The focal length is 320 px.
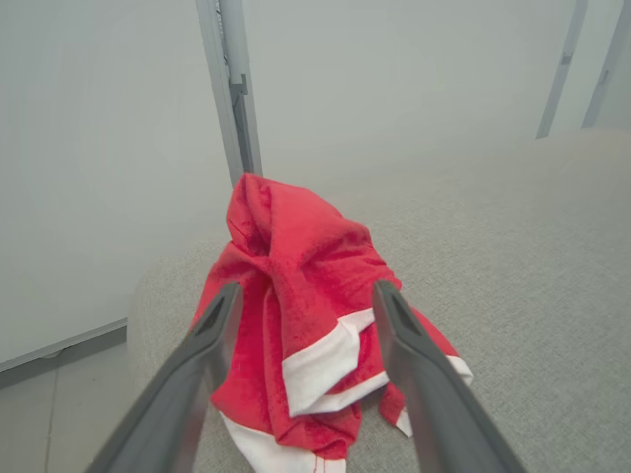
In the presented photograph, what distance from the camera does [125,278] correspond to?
0.641 m

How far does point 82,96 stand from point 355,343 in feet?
1.890

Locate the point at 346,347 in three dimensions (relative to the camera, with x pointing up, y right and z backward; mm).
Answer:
(-53, 15, -150)

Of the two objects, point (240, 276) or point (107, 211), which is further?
point (107, 211)

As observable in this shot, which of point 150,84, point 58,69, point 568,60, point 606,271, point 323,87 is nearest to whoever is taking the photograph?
point 606,271

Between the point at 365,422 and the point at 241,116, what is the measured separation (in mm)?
605

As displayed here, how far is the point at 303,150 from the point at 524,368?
0.641 meters

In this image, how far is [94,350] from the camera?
0.688 metres

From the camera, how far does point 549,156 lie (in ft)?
1.764

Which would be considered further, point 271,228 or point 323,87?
point 323,87

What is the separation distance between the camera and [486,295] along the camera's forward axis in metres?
0.249

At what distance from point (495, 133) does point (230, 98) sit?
0.876m

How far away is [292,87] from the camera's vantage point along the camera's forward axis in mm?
673

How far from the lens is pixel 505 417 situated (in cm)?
16.6

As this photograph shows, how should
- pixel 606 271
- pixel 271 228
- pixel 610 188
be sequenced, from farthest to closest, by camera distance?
pixel 610 188, pixel 606 271, pixel 271 228

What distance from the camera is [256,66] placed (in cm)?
61.8

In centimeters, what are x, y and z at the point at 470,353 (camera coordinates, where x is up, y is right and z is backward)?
(-7.5, 10.0, -20.4)

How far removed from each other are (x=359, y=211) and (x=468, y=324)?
0.199 metres

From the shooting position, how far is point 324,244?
175 mm

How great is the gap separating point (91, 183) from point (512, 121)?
1.198 meters

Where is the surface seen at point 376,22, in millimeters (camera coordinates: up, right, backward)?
(442, 125, -699)

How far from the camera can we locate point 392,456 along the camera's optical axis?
0.512ft

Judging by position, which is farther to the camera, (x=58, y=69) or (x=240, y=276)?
(x=58, y=69)
